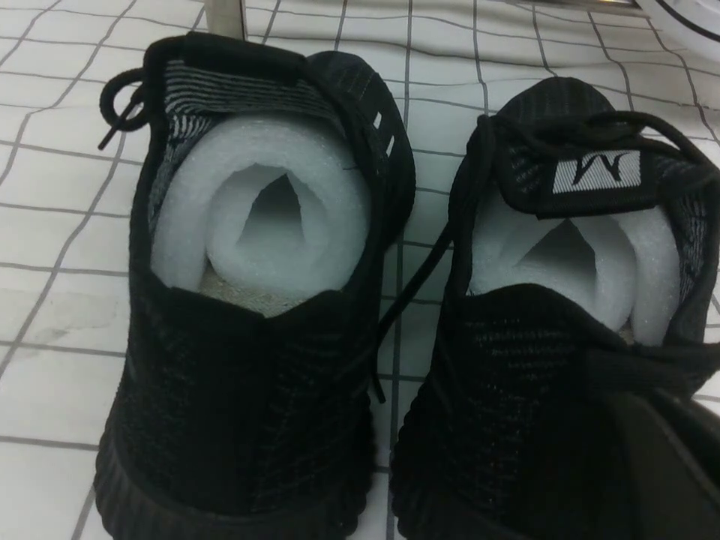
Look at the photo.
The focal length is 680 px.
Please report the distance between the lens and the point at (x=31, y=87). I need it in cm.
39.6cm

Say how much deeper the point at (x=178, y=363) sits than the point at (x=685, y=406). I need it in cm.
4.7cm

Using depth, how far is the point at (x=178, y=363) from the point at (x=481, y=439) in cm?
7.9cm

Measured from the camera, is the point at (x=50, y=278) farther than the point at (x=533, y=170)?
Yep

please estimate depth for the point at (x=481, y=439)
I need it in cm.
17.5cm

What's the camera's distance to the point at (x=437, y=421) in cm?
19.7cm

